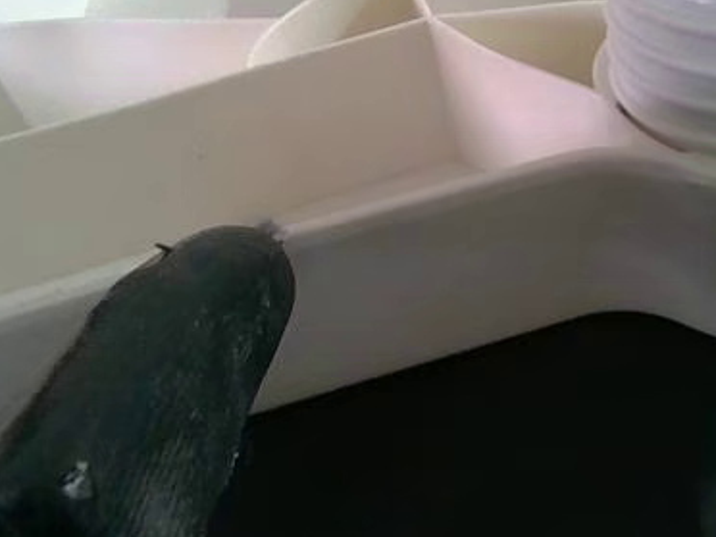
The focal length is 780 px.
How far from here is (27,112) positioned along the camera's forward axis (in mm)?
185

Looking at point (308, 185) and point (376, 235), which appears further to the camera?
point (308, 185)

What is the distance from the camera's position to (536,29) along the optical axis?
12.2 cm

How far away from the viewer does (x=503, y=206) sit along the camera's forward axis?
0.097 metres

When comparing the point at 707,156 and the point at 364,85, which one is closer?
the point at 707,156

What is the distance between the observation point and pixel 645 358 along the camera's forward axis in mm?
113

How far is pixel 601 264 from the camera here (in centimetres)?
11.0

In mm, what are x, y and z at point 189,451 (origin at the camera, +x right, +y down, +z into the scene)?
(-14, 16, 72)

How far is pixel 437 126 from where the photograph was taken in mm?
140

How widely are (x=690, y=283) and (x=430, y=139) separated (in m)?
0.056

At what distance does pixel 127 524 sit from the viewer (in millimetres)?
63

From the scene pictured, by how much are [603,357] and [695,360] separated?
0.044ft

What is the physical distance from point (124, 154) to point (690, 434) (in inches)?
3.88

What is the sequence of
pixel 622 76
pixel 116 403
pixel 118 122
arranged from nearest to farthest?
pixel 116 403 < pixel 622 76 < pixel 118 122

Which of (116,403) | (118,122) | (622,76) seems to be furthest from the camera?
(118,122)

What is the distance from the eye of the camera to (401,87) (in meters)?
0.134

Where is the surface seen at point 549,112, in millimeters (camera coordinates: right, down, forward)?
(27, -22, 105)

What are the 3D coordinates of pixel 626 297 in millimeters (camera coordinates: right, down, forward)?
(40, 4, 115)

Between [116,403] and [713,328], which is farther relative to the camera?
[713,328]

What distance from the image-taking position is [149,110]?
13.1cm

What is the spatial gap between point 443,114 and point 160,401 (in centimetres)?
8.6
